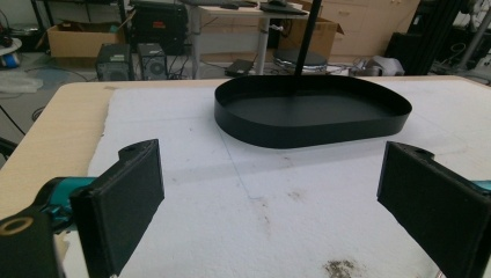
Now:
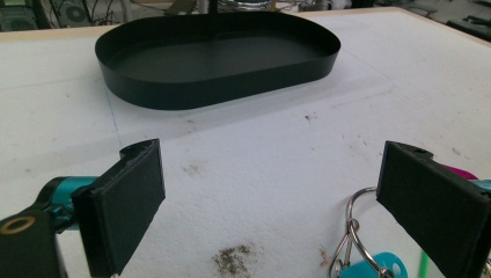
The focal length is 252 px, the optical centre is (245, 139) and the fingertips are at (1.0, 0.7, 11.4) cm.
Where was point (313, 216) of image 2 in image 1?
[405, 247]
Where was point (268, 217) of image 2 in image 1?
[365, 242]
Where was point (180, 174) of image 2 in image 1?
[285, 198]
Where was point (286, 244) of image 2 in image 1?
[385, 267]
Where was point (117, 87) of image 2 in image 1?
[227, 126]
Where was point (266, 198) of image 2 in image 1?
[361, 226]
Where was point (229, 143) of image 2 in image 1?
[322, 178]
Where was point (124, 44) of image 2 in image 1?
[227, 94]
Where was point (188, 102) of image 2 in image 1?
[283, 143]
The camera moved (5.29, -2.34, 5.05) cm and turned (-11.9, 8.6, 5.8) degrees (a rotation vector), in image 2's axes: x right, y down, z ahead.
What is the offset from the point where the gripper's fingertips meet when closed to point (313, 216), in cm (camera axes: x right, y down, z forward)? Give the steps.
Same point in image 1: (405, 247)
Lens distortion: small
With the camera's turn undone = (405, 247) rotated by (11.9, -8.6, -5.8) degrees = (355, 171)
Disparity in y = 171 − 216 = -45 px
Pixels from centre = 171 − 139 = 32 px
Depth = (focal length × move down − pixels from centre × move ahead) / disparity = (252 × (-2.34) − 32 × 5.05) / (-45) = (-589.68 − 161.6) / (-45) = -751.28 / (-45) = 16.7 cm
Right of the camera = (x − centre x) × depth / focal length = (313 − 245) × 16.7 / 252 = 4.5 cm
Down from the camera = (y − centre y) × depth / focal length = (216 − 139) × 16.7 / 252 = 5.1 cm
From the fingertips = (right, down, depth) − fingertips = (4.5, 5.1, 16.7) − (1.0, 0.7, 11.4) = (3.5, 4.4, 5.3) cm
Between the fingers? no
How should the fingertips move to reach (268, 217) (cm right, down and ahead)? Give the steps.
Same point in image 1: (365, 242)
Lens distortion: small
With the camera's turn undone = (365, 242) rotated by (11.9, -8.6, -5.8) degrees = (322, 172)
Disparity in x = 322 − 268 = 54 px
Pixels from centre = 322 − 245 = 77 px
Depth = (focal length × move right − pixels from centre × move ahead) / disparity = (252 × 5.29 − 77 × 5.05) / 54 = (1333.08 − 388.85) / 54 = 944.23 / 54 = 17.5 cm
Right of the camera = (x − centre x) × depth / focal length = (268 − 245) × 17.5 / 252 = 1.6 cm
Down from the camera = (y − centre y) × depth / focal length = (217 − 139) × 17.5 / 252 = 5.4 cm
From the fingertips = (right, down, depth) − fingertips = (1.6, 5.4, 17.5) − (1.0, 0.7, 11.4) = (0.6, 4.7, 6.1) cm
Between the fingers? no
